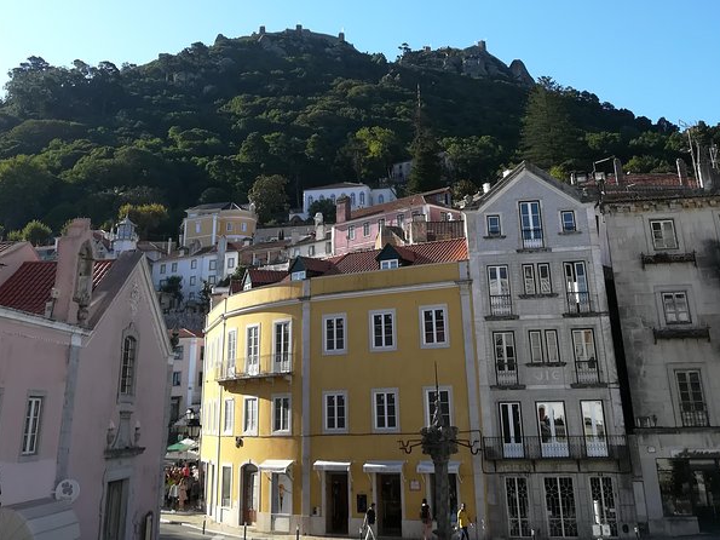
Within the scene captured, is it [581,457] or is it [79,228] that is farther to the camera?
[581,457]

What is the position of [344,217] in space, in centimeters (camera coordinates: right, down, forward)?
(-189, -635, 6957)

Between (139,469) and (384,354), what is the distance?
11581mm

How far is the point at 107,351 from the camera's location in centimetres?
1975

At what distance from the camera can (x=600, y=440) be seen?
24.4 meters

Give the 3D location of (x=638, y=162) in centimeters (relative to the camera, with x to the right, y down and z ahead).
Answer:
(3708, -1426, 7667)

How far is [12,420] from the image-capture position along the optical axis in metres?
15.3

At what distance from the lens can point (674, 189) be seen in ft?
94.9

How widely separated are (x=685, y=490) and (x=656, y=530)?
6.78ft

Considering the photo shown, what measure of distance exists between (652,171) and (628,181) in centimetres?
2817

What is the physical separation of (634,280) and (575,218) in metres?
3.90

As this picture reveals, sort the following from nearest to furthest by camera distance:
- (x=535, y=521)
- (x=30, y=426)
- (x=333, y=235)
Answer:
1. (x=30, y=426)
2. (x=535, y=521)
3. (x=333, y=235)

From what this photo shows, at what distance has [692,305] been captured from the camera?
25.8 m

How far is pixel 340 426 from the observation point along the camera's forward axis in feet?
89.5

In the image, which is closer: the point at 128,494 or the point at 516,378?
the point at 128,494

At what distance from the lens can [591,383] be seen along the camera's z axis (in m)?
25.0

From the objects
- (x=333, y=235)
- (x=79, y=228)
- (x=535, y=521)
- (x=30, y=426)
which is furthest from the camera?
(x=333, y=235)

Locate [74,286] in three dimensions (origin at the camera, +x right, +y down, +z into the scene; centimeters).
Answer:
(-898, 51, 1814)

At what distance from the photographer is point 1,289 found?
772 inches

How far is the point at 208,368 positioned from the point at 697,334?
1045 inches

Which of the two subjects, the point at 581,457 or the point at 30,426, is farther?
the point at 581,457

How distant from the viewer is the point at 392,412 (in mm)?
26653

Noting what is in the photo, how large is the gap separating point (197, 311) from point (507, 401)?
58.7 meters
